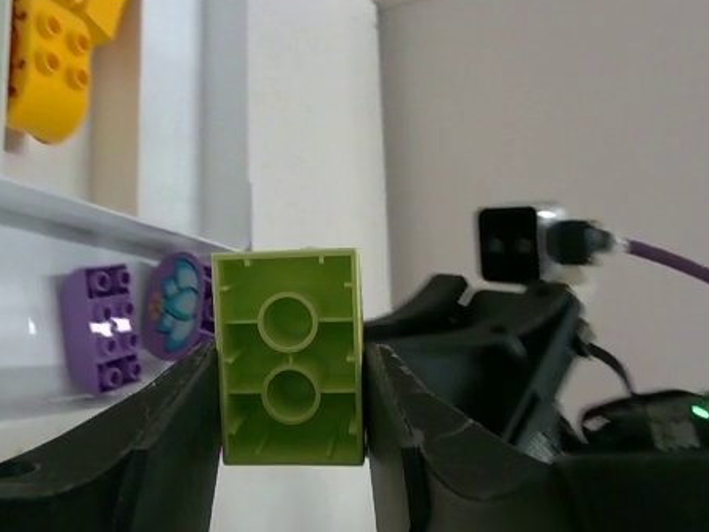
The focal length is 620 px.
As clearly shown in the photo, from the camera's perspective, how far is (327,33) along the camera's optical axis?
66.5cm

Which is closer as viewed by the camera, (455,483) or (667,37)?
(455,483)

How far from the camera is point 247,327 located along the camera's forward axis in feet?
0.442

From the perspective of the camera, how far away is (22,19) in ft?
0.820

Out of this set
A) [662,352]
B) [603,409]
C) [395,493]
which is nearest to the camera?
[395,493]

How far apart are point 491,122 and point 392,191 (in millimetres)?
158

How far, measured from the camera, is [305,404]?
13.4cm

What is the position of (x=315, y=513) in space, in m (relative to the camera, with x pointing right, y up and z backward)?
(-0.036, -0.223, -0.546)

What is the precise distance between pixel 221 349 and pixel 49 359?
0.197 meters

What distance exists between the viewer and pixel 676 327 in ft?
2.367

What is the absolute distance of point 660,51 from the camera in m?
0.756

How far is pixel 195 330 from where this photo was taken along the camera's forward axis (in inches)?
13.06

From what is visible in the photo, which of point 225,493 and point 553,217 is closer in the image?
point 553,217

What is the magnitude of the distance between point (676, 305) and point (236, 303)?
711 mm

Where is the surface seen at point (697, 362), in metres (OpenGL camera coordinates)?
(0.389, -0.110, -0.709)

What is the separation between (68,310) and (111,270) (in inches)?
1.11

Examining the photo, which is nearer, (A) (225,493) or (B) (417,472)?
(B) (417,472)

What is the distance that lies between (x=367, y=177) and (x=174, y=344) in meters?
0.451

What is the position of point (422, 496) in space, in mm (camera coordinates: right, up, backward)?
(8, -27, -71)

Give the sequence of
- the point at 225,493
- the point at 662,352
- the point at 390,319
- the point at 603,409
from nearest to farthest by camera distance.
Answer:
the point at 390,319 → the point at 603,409 → the point at 225,493 → the point at 662,352

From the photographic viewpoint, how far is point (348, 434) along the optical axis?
0.133m

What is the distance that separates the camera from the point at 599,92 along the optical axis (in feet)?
2.548

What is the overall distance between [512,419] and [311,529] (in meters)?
0.351
